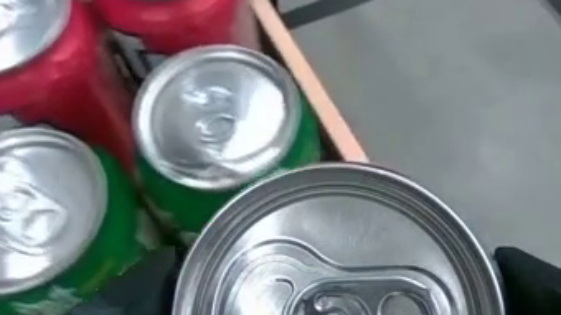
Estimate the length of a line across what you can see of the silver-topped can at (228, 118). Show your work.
Real size ≈ 6.0 cm
Endpoints: (139, 175), (292, 79)
Apparent size = √((292 - 139)² + (175 - 79)²) = 181 px
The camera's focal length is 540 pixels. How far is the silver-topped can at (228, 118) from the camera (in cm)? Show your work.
Depth = focal length · real size / apparent size = 540 · 6.0 / 181 = 17.9 cm
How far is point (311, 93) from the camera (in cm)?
49.6
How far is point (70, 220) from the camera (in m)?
0.160
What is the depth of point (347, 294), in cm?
9.0
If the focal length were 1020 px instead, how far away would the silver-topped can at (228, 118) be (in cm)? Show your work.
Depth = focal length · real size / apparent size = 1020 · 6.0 / 181 = 33.8 cm
